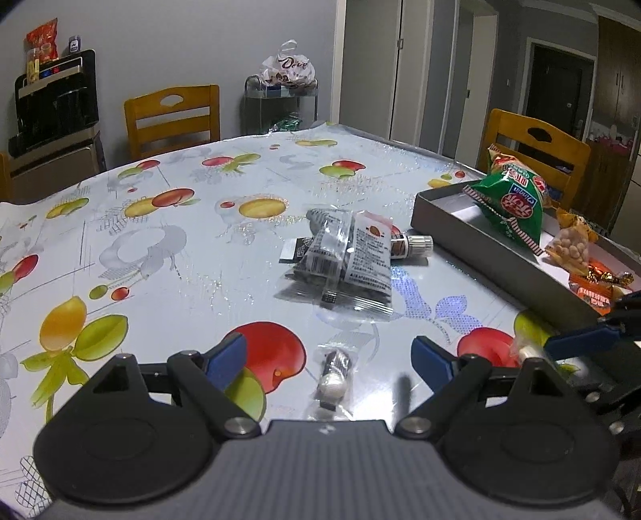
Can you tell how much farther the camera is from the point at (451, 173) than from the small wrapped candy at (334, 374)? Use a full sentence. -> In this image, the point at (451, 173) is behind the small wrapped candy at (334, 374) by roughly 312 mm.
Could you estimate how far the small bottle at (414, 247) is from the camera? Use a full sentence. -> In this image, the depth of the small bottle at (414, 247) is roughly 254 mm.
If you stretched a string from the green chip bag at (508, 204) straight to the grey tray at (473, 241), how long would it be? Use a full sentence. -> The distance from the green chip bag at (508, 204) to the grey tray at (473, 241) is 85 mm.
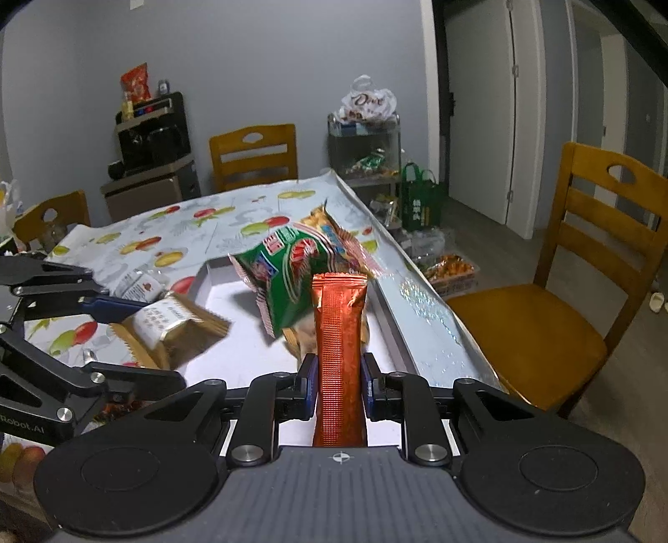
Can you tell how much farther the camera is from the point at (143, 105) than from the green crisp bag at (292, 272)? Use a full sentence. -> In this image, the point at (143, 105) is behind the green crisp bag at (292, 272) by roughly 891 mm.
Could you estimate how far the fruit-print tablecloth at (175, 233) is from the camera? Use a full sentence. -> In this image, the depth of the fruit-print tablecloth at (175, 233) is roughly 580 mm.
If you stretched a string from the fruit-print tablecloth at (175, 233) straight to the green crisp bag at (292, 272), how long would it be? Use a full sentence. -> The distance from the fruit-print tablecloth at (175, 233) to the green crisp bag at (292, 272) is 437 mm.
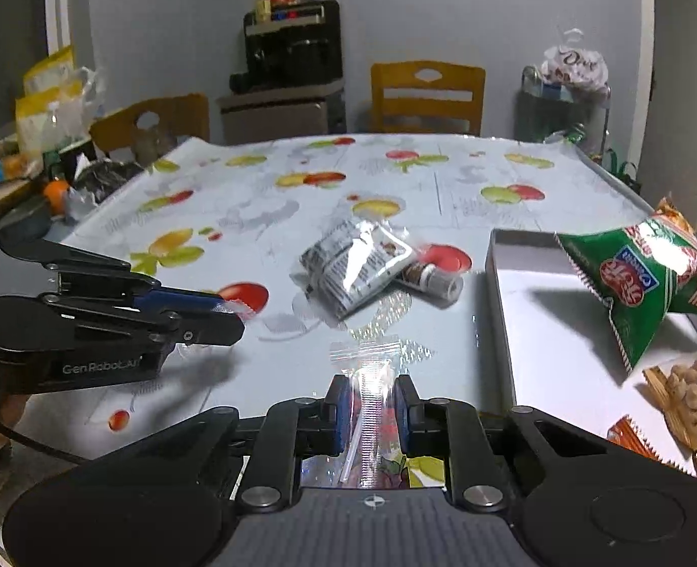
Can you tell how much farther the camera is from the grey tray at (532, 312) than from the green chip bag at (638, 281)? Use a full sentence. -> In this image, the grey tray at (532, 312) is behind the green chip bag at (638, 281) by roughly 67 mm.
Could you estimate how far the point at (268, 21) is from the camera? Use a full sentence. -> In this image, the depth of the point at (268, 21) is roughly 1213 mm.
If you stretched a string from the green chip bag at (638, 281) straight to the grey tray at (532, 312), how long would it be? Use a full sentence. -> The distance from the green chip bag at (638, 281) to the grey tray at (532, 312) is 86 mm.
